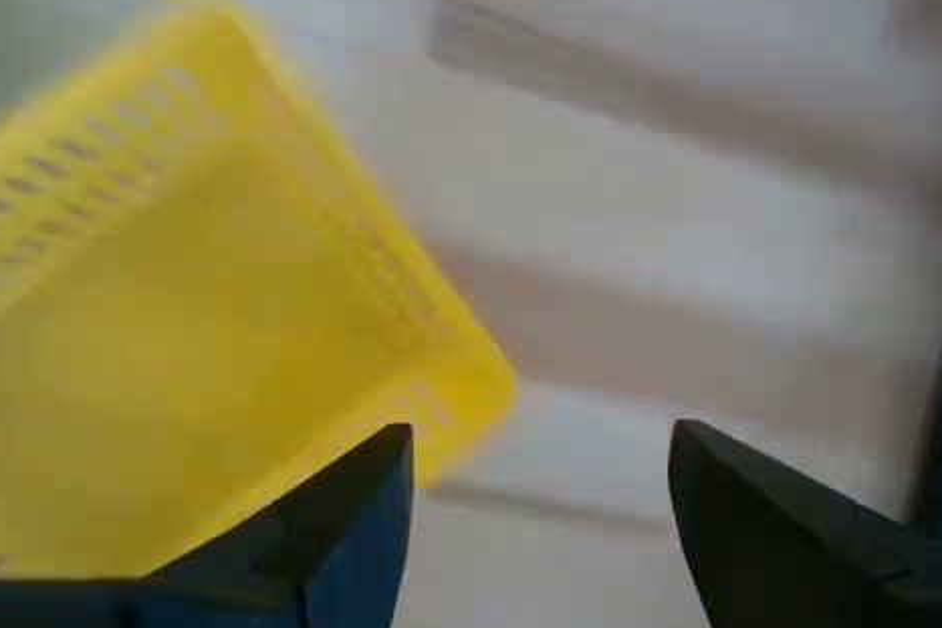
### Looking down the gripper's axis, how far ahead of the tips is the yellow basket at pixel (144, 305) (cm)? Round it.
9 cm.

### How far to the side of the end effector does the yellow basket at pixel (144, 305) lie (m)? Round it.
Left: 0.11 m.

